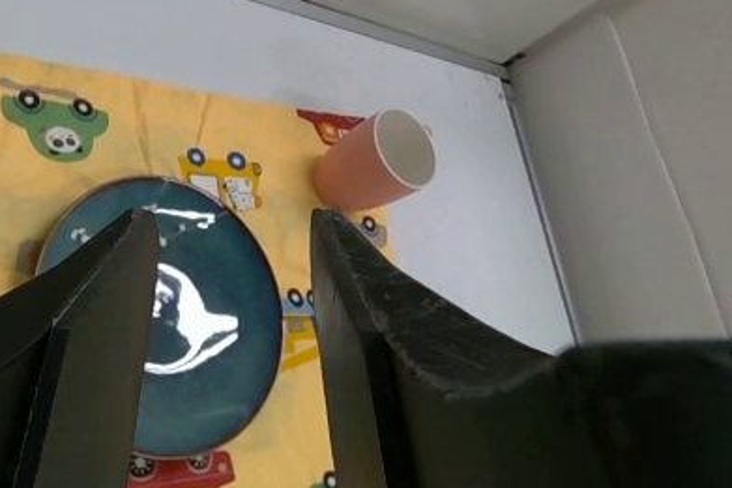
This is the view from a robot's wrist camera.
> Which side should I shove the blue plate at pixel <218, 307> from, left or right, so it slides out of the frame across the closer side edge?
1: right
2: left
1: right
> With pixel columns counted from the left edge, is the blue plate at pixel <218, 307>'s column minus the centre column positive or negative?
1: negative
2: positive
1: negative
